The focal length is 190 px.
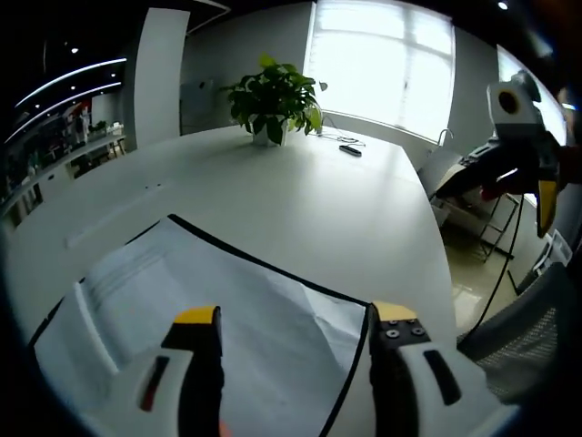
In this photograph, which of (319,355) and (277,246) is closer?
(319,355)

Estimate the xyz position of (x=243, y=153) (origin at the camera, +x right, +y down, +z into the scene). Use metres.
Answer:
(-0.165, -0.210, 0.586)

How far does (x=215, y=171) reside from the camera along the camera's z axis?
43.6 cm

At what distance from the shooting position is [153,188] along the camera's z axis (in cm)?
34.0

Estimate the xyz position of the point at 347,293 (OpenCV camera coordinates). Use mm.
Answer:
(58, 81, 189)

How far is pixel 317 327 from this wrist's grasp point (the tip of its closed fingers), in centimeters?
4.6

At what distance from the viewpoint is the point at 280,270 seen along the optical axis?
0.684 feet

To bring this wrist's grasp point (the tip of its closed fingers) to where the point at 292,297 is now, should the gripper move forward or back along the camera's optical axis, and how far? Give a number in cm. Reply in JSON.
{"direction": "forward", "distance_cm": 5.1}

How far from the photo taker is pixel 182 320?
75 mm

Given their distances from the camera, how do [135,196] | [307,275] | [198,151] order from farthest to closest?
1. [198,151]
2. [135,196]
3. [307,275]

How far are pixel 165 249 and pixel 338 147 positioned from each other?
79.3cm

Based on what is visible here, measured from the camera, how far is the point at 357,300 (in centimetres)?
17.9

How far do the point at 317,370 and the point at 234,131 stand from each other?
1112 millimetres

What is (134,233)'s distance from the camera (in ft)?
0.721

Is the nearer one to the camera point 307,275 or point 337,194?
point 307,275

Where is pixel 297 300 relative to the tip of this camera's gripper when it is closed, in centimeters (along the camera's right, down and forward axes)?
(0.0, 1.7, 4.7)

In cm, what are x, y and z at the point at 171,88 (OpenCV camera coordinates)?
(-168.0, -177.0, 177.0)

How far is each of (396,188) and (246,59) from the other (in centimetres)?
272.9

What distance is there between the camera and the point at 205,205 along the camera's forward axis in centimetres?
30.5

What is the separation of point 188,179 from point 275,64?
54.8cm

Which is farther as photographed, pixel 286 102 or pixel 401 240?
pixel 286 102

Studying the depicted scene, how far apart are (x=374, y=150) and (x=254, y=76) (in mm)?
708

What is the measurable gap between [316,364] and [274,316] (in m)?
0.056

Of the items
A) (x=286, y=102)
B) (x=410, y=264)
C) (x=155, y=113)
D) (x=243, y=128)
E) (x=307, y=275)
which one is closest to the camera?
(x=307, y=275)

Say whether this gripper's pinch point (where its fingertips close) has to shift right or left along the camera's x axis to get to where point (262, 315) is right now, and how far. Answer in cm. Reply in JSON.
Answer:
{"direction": "left", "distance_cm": 3.1}

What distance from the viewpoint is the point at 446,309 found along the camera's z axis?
0.533 feet

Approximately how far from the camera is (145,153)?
590mm
